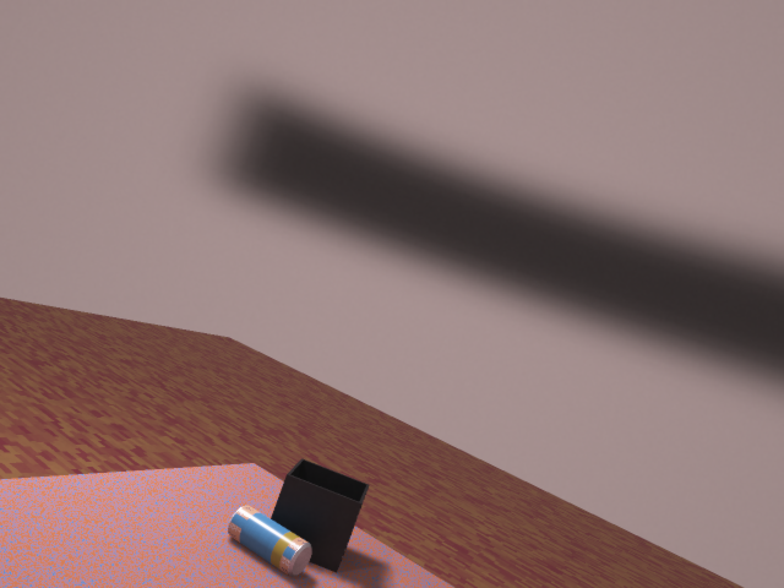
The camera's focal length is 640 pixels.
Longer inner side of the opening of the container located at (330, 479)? 121mm
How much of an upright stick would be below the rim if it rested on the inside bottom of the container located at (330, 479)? 114mm
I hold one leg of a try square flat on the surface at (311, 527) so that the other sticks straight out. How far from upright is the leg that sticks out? 90 deg
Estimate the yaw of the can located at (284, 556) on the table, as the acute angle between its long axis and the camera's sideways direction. 28 deg
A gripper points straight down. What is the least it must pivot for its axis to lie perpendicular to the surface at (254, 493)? 0 deg
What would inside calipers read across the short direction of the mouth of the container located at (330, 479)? 106mm
